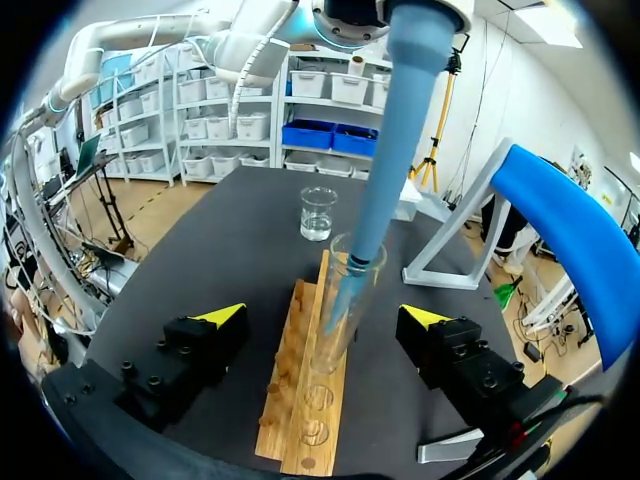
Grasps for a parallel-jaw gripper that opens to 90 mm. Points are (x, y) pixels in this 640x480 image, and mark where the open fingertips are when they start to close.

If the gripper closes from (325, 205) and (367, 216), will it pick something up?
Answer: No

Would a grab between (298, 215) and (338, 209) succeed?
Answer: Yes

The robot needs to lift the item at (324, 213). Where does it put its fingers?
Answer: [[294, 207], [340, 212]]

